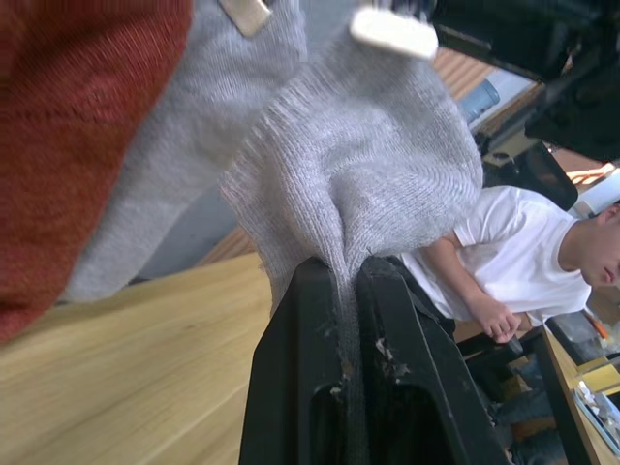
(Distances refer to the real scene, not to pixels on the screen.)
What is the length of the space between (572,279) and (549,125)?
1.01 m

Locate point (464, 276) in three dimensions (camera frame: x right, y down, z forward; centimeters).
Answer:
(40.6, 11.6, 96.0)

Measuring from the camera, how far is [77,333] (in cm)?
20.2

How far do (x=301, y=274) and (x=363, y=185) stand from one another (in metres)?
0.03

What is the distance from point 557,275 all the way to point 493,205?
0.780 feet

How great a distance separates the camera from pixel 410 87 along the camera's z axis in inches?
4.21

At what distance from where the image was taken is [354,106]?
10.6 centimetres

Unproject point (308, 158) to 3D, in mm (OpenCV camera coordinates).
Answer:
(1, -19, 97)

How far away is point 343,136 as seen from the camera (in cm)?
10.3

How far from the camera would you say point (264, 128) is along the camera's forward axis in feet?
0.33

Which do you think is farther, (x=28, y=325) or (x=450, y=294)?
(x=450, y=294)

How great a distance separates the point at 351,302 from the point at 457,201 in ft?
0.16

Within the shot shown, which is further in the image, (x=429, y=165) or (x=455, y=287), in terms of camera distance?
(x=455, y=287)

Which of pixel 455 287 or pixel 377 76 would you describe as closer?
pixel 377 76

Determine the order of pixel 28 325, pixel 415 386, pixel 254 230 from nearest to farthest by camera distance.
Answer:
pixel 415 386 → pixel 254 230 → pixel 28 325

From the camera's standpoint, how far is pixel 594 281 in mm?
886

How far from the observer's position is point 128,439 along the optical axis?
192 mm

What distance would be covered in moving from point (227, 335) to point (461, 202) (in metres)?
0.22

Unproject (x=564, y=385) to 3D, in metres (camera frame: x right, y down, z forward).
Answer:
(0.713, 0.423, 1.019)

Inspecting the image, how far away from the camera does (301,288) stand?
0.07 metres

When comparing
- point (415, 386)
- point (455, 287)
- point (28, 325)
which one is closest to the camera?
point (415, 386)

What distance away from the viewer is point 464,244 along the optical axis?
967mm

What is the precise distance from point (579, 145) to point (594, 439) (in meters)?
1.08
